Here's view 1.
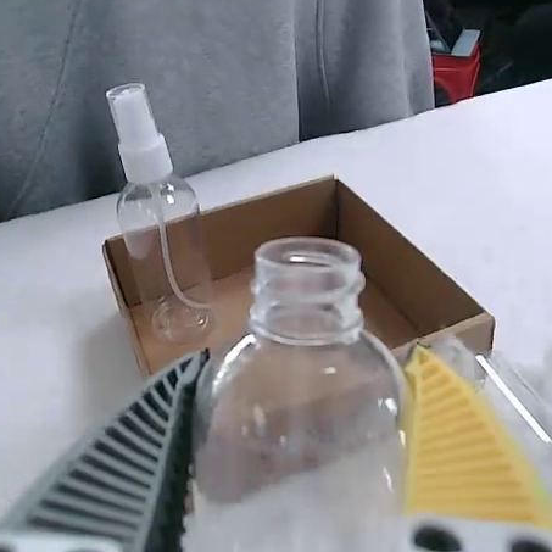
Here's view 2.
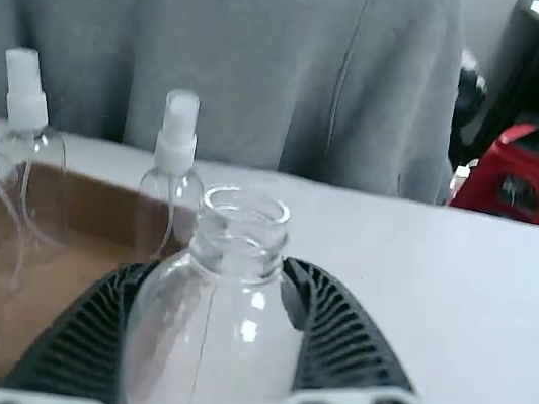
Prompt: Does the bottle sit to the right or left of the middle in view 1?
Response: left

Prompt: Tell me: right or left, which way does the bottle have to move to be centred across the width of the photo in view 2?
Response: right

